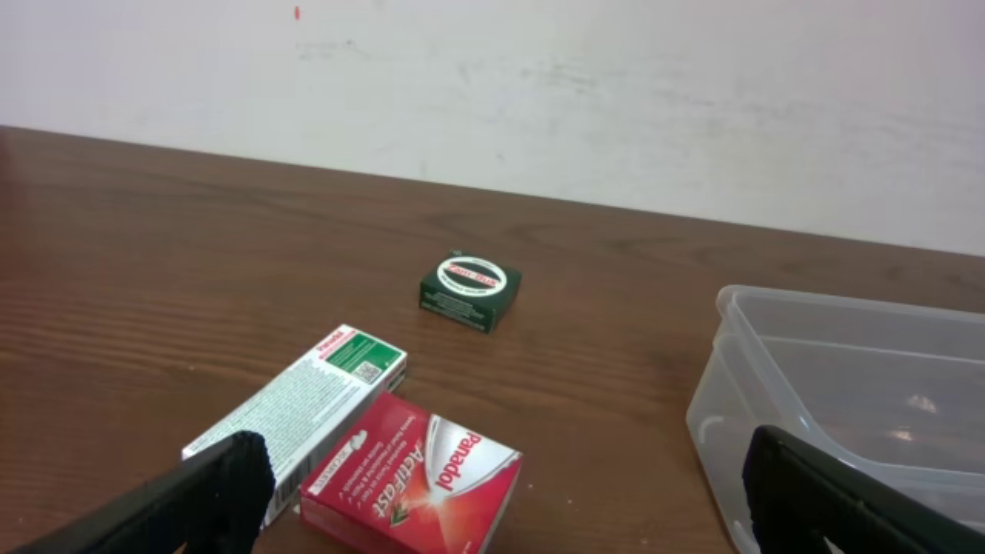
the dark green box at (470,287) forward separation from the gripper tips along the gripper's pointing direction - 10.8 inches
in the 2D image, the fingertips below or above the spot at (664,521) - above
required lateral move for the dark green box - left
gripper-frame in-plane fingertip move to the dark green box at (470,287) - left: 0.8 inches / down: 4.1 inches
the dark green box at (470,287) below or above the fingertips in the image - above
